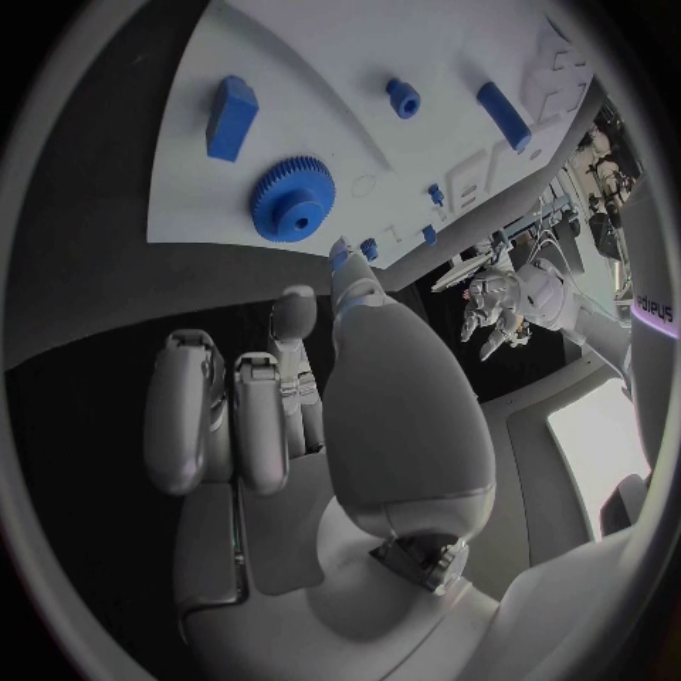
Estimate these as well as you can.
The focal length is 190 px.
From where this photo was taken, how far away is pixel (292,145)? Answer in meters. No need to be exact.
0.08
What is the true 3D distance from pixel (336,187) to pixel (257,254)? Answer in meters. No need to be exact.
0.09
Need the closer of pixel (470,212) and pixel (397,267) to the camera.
pixel (470,212)
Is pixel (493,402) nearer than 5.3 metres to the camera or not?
yes
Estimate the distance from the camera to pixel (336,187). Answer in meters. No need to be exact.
0.13
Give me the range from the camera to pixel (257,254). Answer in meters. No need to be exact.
0.17
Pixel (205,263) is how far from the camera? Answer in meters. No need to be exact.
0.14
